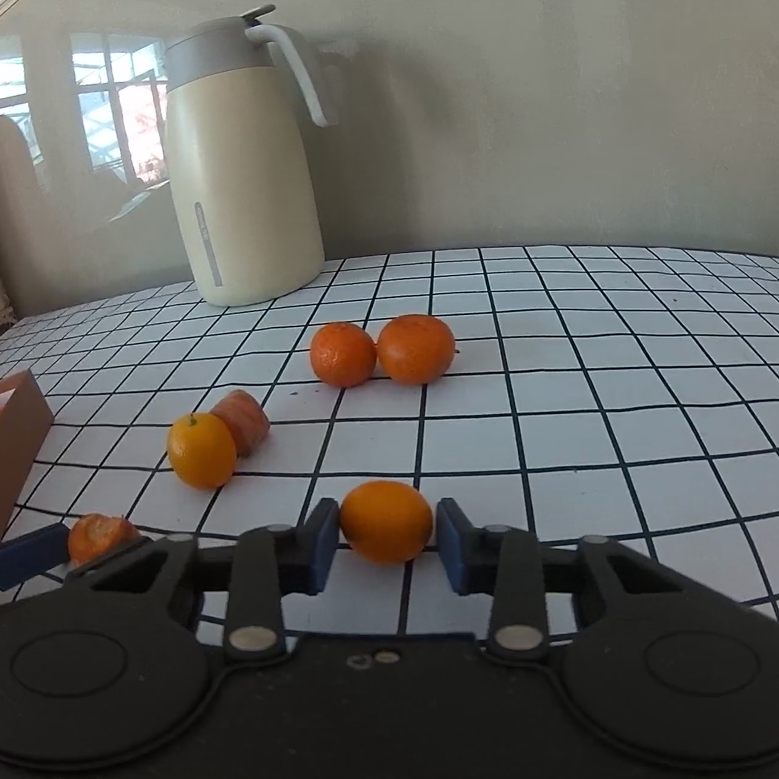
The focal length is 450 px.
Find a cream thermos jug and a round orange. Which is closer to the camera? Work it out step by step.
Cream thermos jug: at (235, 151), depth ≈ 32.3 cm
Round orange: at (417, 345), depth ≈ 24.0 cm
Depths: 24.0 < 32.3
Closer to the camera: round orange
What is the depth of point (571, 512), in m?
0.17
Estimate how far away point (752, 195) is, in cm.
37.8
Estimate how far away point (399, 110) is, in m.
0.41
